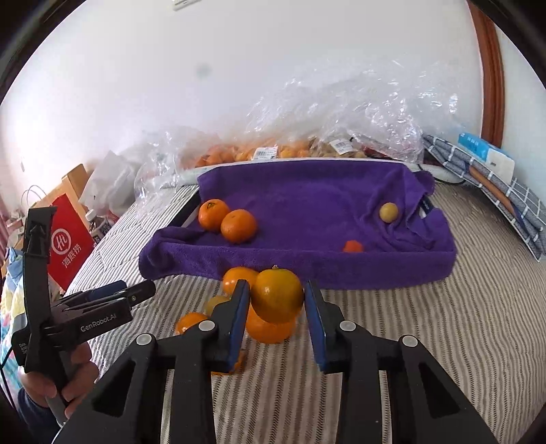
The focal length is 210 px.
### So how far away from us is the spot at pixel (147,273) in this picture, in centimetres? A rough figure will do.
approx. 22 centimetres

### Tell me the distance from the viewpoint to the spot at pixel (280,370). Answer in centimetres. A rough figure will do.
approx. 14 centimetres

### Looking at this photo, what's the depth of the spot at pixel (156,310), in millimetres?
approx. 191 millimetres

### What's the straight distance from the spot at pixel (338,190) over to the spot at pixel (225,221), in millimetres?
approx. 166 millimetres

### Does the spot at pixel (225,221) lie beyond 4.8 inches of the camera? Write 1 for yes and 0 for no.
1

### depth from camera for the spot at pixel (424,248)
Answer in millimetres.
approx. 189 millimetres

